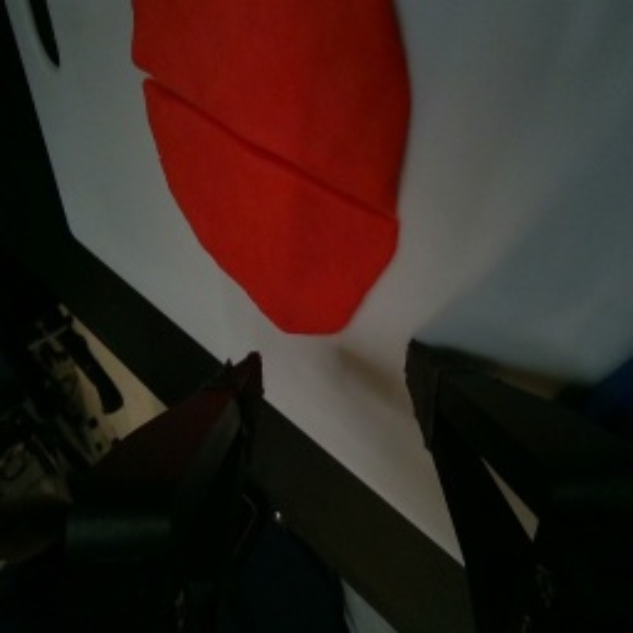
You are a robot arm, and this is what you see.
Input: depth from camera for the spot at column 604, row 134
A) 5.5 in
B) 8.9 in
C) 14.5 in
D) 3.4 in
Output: D) 3.4 in
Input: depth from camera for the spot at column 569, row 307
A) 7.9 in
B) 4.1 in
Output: B) 4.1 in
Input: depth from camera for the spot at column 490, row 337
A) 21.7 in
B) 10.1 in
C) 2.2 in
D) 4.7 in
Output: D) 4.7 in
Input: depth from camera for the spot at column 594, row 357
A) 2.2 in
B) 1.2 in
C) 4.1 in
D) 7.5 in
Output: C) 4.1 in
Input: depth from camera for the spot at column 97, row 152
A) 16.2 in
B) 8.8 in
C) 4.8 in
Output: B) 8.8 in
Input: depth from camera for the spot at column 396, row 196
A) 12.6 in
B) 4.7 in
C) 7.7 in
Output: B) 4.7 in
